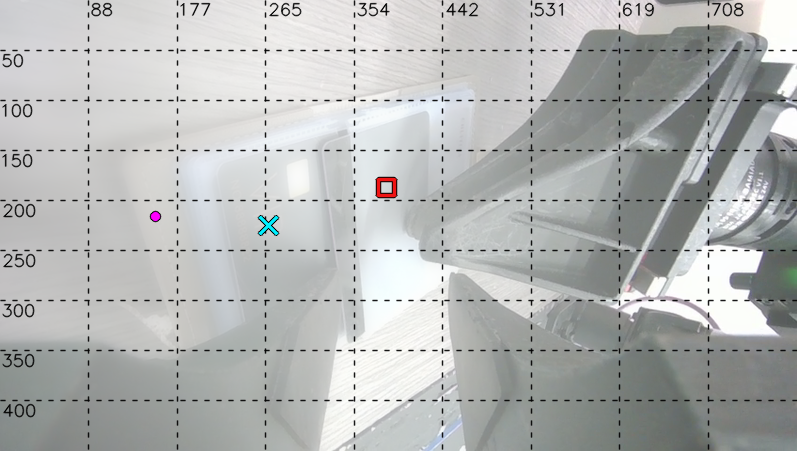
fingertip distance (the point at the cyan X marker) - 4.8cm
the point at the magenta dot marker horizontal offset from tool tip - 6.0cm left
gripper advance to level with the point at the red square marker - 3.2cm
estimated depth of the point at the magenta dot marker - 10.3cm
